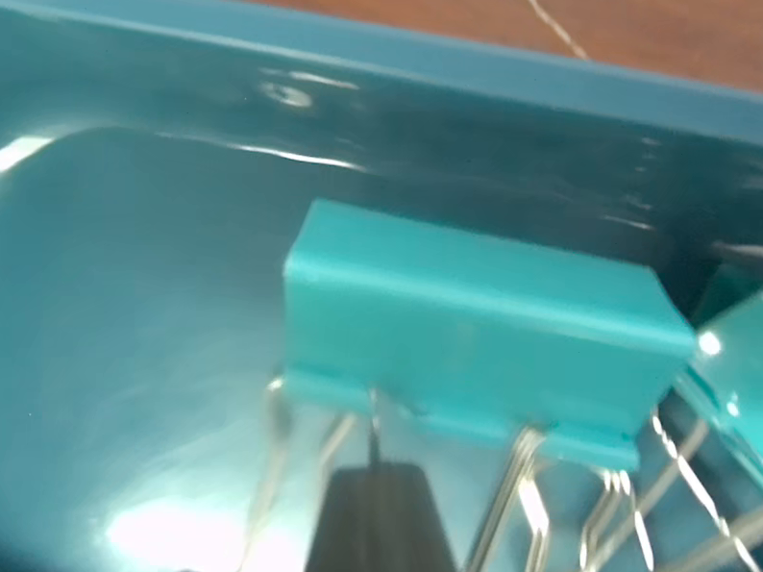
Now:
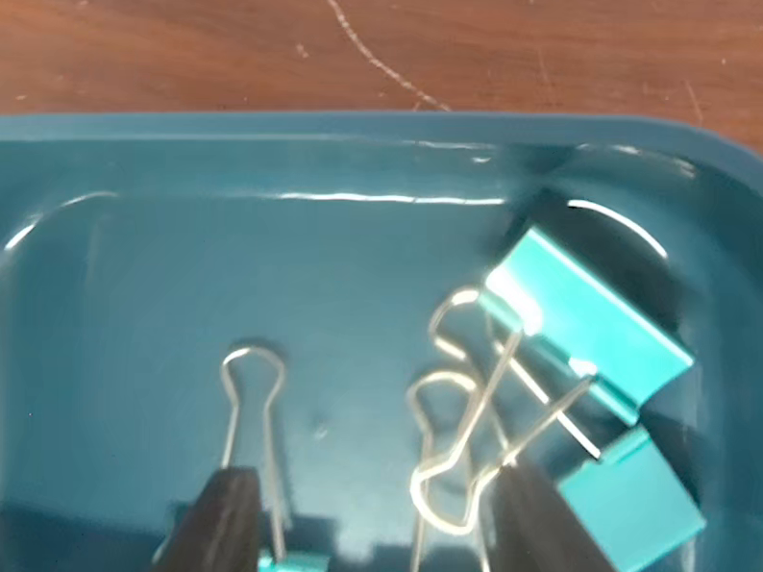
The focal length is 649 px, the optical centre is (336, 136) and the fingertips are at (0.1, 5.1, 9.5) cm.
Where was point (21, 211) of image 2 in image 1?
[6, 125]
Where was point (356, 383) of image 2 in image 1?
[449, 445]
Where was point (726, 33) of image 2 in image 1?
out of view
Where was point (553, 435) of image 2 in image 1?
[716, 562]
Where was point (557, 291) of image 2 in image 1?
out of view
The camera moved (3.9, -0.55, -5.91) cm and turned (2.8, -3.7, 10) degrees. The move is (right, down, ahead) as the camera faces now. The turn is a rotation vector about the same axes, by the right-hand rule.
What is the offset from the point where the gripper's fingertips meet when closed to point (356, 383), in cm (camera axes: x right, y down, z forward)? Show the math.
In image 1: (449, 445)
Lens distortion: small
With the camera's turn undone = (449, 445) rotated by (-2.8, 3.7, -10) degrees = (553, 461)
Shift in x = 553 − 356 = 197 px
Pixels from centre = 553 − 336 = 217 px
Depth = (focal length × move right − pixels from centre × move ahead) / shift = (649 × 3.9 − 217 × (-5.91)) / 197 = (2531.1 − (-1282.47)) / 197 = 3813.57 / 197 = 19.4 cm
Right of the camera ≈ 0.6 cm
Down from the camera ≈ 6.8 cm
From the fingertips = (right, down, depth) − fingertips = (0.6, 6.8, 19.4) − (0.1, 5.1, 9.5) = (0.5, 1.7, 9.9) cm
Between the fingers? no
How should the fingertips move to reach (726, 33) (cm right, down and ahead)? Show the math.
In image 1: out of view, so can't triangulate
Depth by eye ≈ 19.0 cm
Right of the camera ≈ 11.4 cm
Down from the camera ≈ -2.8 cm
From the fingertips = (right, down, depth) − fingertips = (11.4, -2.8, 19.0) − (0.1, 5.1, 9.5) = (11.3, -7.9, 9.5) cm
Between the fingers? no
